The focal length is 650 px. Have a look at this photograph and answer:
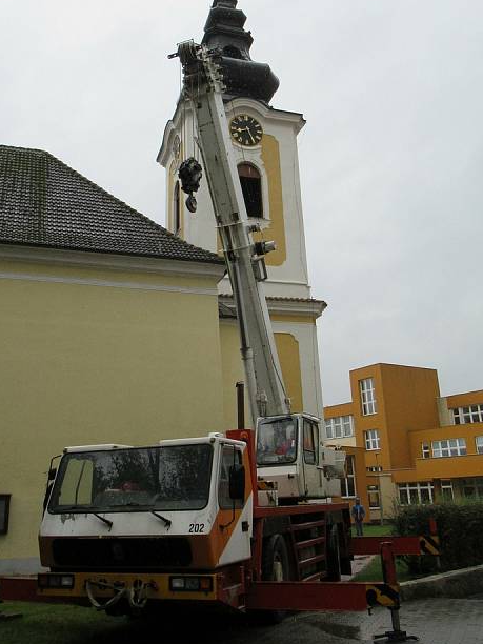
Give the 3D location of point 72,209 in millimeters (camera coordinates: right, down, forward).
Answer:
(-4328, -2865, 16520)

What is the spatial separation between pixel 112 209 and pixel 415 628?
12616 millimetres

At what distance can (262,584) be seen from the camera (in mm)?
7195

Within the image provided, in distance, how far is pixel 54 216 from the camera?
52.5 ft

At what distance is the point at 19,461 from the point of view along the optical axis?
1333 centimetres

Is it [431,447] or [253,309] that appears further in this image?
[431,447]

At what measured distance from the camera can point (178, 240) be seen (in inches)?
668

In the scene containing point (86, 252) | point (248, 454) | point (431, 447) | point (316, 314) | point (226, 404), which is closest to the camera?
point (248, 454)

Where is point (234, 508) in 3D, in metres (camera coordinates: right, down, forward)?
(-0.08, 2.04, 7.20)

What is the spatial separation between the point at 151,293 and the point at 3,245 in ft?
11.6

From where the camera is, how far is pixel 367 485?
45.7 meters

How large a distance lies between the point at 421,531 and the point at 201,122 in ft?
28.4

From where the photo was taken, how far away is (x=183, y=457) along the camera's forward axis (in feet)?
23.8

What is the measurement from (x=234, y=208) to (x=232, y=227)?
37cm

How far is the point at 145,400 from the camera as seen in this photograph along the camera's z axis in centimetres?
1490

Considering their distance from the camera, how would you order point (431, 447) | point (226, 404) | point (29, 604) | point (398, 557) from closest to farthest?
point (29, 604) < point (398, 557) < point (226, 404) < point (431, 447)

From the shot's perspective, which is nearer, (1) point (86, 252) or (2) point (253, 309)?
(2) point (253, 309)

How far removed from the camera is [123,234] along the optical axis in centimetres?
1629

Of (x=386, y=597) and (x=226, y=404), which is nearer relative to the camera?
(x=386, y=597)

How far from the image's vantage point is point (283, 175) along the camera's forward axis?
993 inches

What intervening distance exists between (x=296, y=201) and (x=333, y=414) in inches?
1403

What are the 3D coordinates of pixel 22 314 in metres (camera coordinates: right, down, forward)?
(-4.84, -0.18, 14.35)

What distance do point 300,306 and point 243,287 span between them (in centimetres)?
1071
